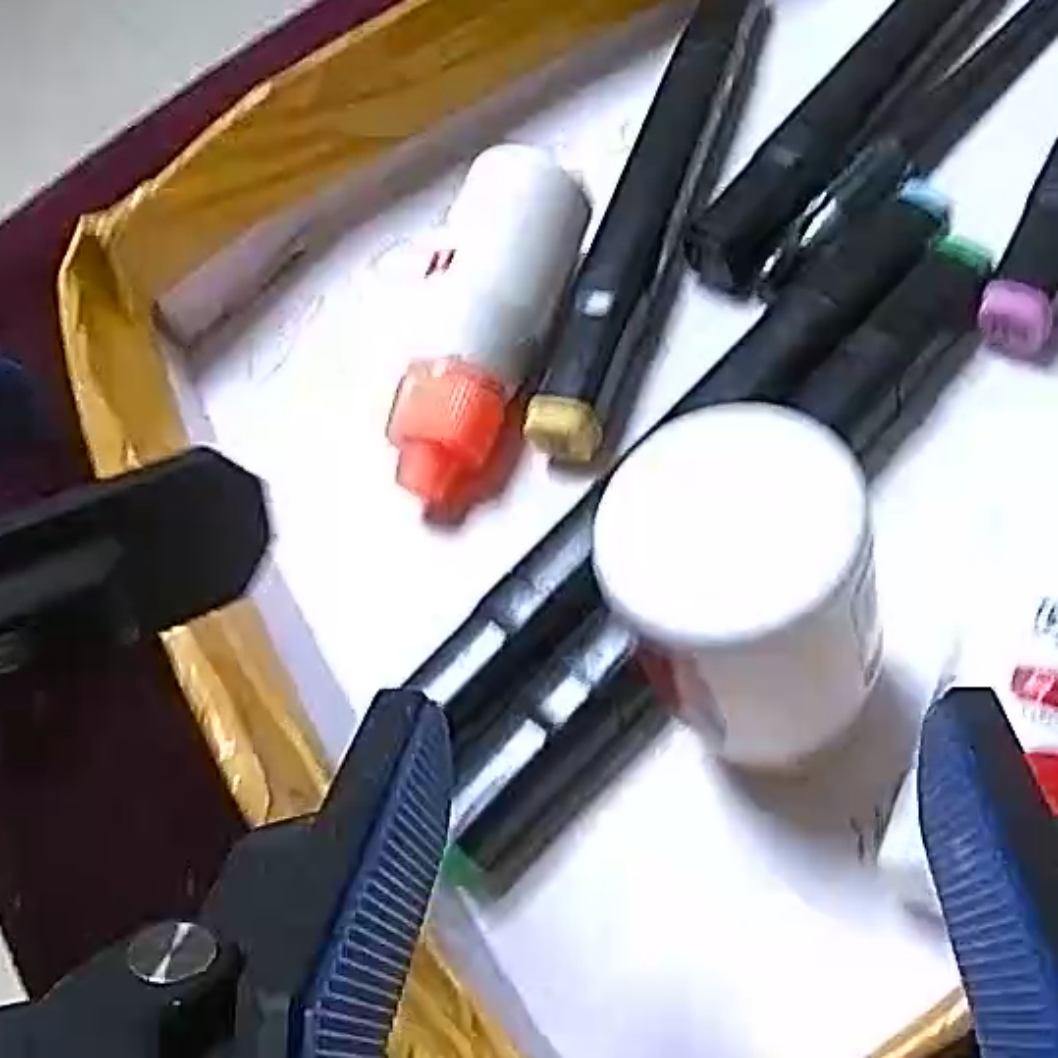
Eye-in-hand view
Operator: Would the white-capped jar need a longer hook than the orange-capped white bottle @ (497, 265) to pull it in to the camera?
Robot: no
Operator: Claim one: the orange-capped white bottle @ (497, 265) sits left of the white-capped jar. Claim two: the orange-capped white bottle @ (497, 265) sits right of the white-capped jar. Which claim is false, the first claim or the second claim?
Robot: the second claim
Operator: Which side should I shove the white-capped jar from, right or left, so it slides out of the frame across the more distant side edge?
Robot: right
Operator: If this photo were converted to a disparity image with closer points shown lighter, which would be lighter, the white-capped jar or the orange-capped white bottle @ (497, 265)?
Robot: the white-capped jar
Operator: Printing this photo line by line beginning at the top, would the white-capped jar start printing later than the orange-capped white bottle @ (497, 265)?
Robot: yes
